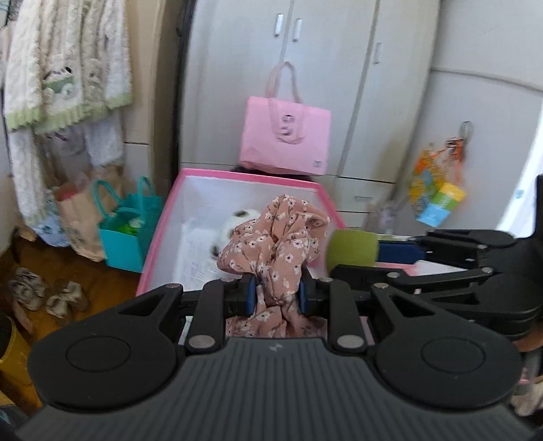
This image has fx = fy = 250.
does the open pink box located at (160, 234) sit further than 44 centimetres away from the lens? Nope.
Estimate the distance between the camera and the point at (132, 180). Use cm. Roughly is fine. 111
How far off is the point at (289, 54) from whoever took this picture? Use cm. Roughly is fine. 83
